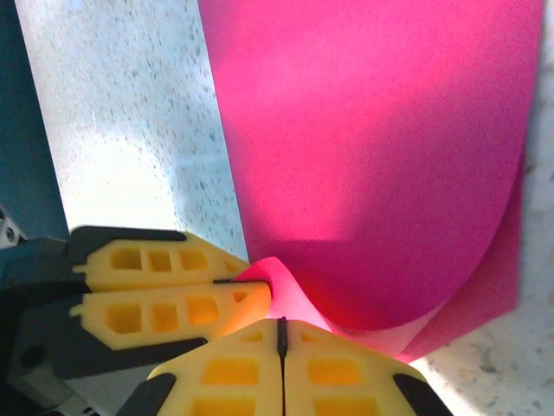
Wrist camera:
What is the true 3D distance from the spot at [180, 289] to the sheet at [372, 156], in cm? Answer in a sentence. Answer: They're about 7.3 cm apart.
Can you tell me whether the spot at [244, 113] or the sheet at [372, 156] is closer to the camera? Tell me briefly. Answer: Looks like the sheet at [372, 156].
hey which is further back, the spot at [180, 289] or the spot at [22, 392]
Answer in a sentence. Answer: That's the spot at [180, 289].
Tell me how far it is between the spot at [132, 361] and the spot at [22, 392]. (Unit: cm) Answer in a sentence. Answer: That's roughly 2.8 cm.
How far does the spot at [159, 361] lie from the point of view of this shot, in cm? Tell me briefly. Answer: Looks like 9.2 cm.
